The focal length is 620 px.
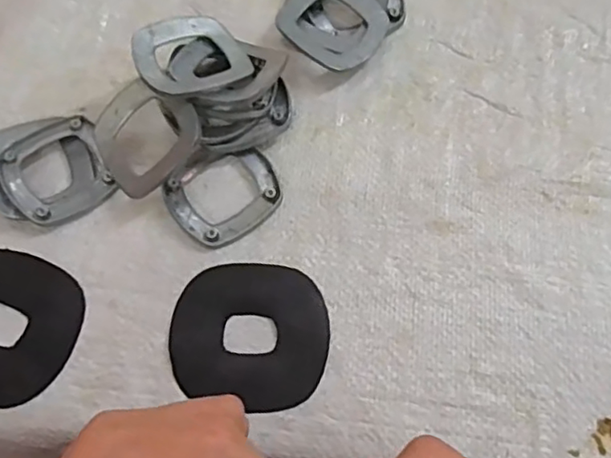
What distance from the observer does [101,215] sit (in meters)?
0.353

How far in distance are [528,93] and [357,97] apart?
10.5 cm

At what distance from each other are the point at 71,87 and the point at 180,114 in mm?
97

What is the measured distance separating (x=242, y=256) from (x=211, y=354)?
0.184 ft

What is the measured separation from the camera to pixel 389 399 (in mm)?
318

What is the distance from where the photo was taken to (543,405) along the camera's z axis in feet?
1.038

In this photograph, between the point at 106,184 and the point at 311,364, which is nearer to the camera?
the point at 311,364

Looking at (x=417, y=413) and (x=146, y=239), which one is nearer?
(x=417, y=413)

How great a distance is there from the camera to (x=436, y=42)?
38.9 centimetres

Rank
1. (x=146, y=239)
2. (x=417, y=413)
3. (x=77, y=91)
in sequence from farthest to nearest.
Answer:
(x=77, y=91), (x=146, y=239), (x=417, y=413)

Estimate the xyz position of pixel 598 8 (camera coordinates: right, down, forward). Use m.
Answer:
(0.190, -0.143, 0.396)

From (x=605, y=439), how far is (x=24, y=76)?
0.387 m

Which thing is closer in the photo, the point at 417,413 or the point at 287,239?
the point at 417,413

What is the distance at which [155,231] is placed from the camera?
34.7 cm

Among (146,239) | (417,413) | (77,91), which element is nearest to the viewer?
(417,413)

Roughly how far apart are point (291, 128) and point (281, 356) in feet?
0.442

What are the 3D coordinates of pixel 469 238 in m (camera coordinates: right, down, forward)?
(0.092, 0.005, 0.346)

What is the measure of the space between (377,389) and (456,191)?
12.0 centimetres

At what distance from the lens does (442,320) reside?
1.089 ft

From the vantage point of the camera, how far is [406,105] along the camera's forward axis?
1.233 feet

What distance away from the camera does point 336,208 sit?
13.91 inches

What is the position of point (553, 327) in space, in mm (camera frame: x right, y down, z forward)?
(132, 53, 329)

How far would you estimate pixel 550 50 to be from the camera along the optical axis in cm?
38.8
